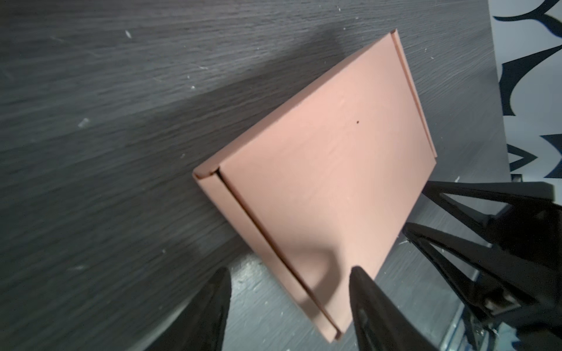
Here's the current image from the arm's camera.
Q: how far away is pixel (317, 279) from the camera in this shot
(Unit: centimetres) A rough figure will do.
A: Approx. 9 centimetres
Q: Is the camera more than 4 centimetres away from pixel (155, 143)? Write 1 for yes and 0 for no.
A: 1
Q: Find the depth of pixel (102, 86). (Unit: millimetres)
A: Approx. 86 millimetres
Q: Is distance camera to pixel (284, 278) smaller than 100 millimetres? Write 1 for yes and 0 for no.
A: 1
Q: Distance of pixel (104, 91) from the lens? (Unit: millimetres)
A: Approx. 87 millimetres
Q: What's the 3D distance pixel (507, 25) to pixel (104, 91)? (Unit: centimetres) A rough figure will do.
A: Approx. 67 centimetres
